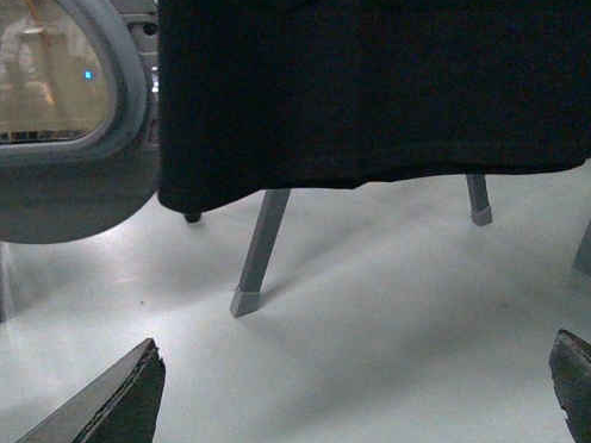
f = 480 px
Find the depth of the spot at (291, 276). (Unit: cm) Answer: Somewhere near 93.9 cm.
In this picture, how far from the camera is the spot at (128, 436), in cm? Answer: About 8.3 cm.
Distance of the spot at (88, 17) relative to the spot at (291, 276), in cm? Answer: I'd say 60.3 cm.
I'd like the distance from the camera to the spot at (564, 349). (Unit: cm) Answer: I'd say 9.3 cm.
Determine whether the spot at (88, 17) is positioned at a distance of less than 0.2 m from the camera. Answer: No
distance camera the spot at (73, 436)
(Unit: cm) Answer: Around 7.0 cm.
